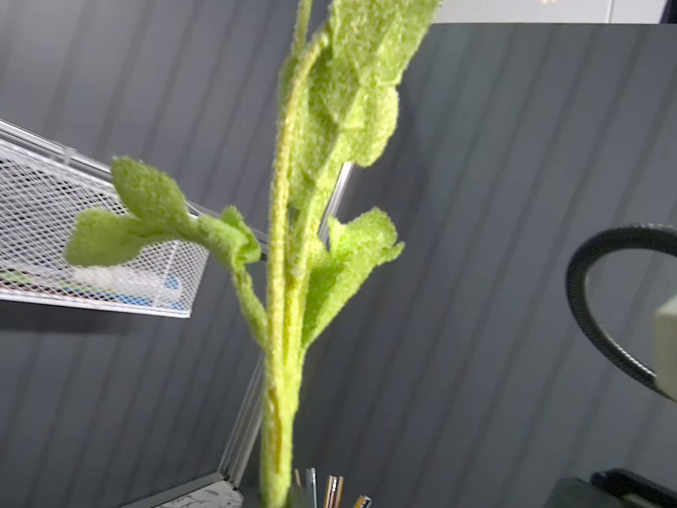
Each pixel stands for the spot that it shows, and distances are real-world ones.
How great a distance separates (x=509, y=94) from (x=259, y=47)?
428mm

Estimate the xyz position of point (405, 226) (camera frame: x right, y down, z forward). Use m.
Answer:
(0.115, -0.044, 0.800)

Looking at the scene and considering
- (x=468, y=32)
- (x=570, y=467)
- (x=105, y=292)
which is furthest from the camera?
(x=468, y=32)

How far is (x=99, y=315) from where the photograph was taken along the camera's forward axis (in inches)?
19.36

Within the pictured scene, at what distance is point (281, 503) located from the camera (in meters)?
0.084

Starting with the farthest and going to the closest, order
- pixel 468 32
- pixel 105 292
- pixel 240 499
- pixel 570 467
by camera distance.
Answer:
pixel 468 32 → pixel 240 499 → pixel 570 467 → pixel 105 292

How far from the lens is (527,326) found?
69.1 centimetres

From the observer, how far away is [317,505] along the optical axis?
762 mm

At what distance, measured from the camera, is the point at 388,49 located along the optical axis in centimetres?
10.2

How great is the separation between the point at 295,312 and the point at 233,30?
0.549m

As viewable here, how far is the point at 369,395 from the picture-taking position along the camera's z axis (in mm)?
772

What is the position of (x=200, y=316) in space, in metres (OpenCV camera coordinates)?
(-0.232, 0.099, 0.659)

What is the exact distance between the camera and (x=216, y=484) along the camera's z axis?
0.757 m

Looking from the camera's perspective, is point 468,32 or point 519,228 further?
point 468,32

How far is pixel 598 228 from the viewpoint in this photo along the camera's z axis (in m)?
0.677

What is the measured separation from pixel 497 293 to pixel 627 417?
0.222 metres

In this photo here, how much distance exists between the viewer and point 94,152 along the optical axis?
428mm

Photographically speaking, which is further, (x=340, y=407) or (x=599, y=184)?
(x=340, y=407)

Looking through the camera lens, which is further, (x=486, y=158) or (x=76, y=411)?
(x=486, y=158)

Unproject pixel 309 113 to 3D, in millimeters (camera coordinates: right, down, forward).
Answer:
(-8, -31, 100)

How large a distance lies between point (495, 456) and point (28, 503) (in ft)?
2.216

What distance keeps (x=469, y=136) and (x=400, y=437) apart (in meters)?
0.506

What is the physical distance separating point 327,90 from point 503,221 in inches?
27.01
